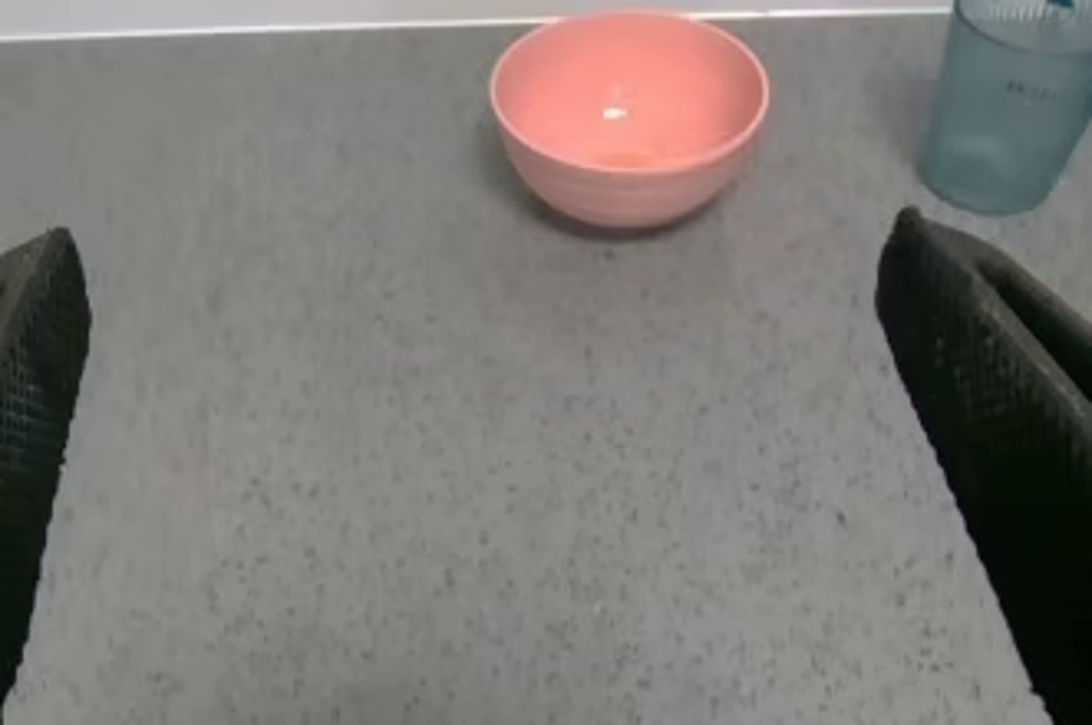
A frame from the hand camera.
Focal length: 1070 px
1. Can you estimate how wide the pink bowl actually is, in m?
roughly 0.140 meters
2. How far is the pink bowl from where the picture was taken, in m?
roughly 0.630 meters
